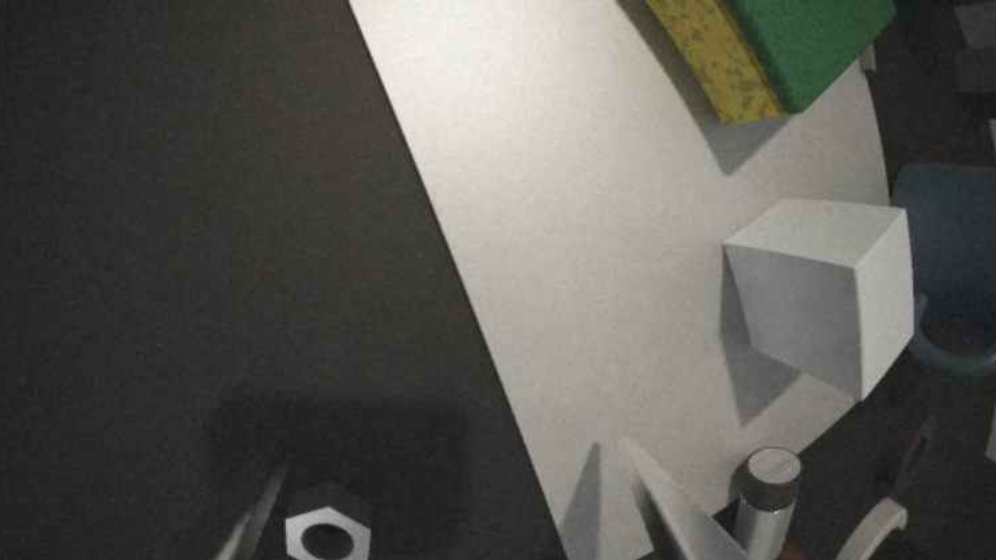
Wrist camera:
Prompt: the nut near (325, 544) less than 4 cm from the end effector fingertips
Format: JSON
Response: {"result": false}

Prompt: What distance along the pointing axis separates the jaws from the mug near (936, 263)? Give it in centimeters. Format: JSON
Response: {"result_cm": 1.9}

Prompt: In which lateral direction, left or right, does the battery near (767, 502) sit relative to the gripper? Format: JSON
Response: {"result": "right"}

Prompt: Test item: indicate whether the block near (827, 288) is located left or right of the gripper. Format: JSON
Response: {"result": "right"}

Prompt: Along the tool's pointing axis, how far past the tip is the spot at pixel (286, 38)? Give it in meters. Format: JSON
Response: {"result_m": 0.022}

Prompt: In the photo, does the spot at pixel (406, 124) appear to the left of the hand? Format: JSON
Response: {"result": true}

